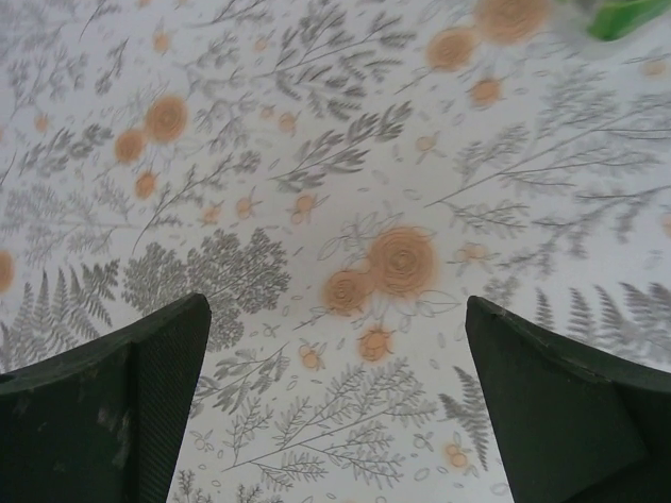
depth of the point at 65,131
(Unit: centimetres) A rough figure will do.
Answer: 37 centimetres
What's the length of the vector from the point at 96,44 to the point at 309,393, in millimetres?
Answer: 351 millimetres
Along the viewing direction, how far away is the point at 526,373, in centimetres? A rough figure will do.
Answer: 10 centimetres
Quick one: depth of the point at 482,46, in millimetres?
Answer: 265 millimetres
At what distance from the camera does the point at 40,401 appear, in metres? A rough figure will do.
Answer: 0.06 metres
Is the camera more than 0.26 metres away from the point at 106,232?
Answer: Yep
